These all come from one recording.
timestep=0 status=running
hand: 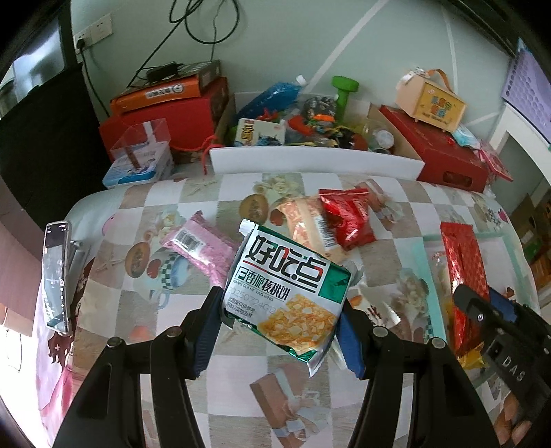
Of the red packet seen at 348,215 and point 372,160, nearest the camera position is the red packet seen at 348,215.
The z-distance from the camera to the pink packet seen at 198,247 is 0.21m.
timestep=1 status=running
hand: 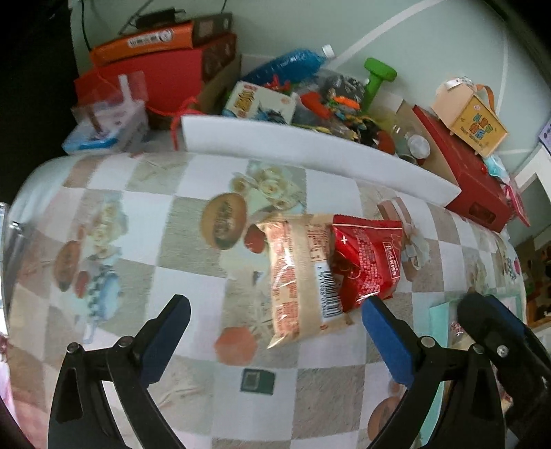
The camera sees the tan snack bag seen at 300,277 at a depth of 0.13m.
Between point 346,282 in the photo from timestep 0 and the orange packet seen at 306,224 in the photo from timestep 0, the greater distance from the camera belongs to the orange packet seen at 306,224 in the photo from timestep 0.
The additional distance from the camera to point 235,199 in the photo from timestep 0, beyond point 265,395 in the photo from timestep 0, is 0.12m.
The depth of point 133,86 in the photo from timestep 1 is 0.23m.
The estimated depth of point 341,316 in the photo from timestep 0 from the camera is 0.09m.
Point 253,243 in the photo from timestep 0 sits 0.11m from the camera.
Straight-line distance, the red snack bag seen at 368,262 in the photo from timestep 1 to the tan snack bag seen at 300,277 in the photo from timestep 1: 0.05m.
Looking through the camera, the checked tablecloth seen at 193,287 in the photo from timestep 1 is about 0.15m away.
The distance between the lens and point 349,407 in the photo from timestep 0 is 0.15m.
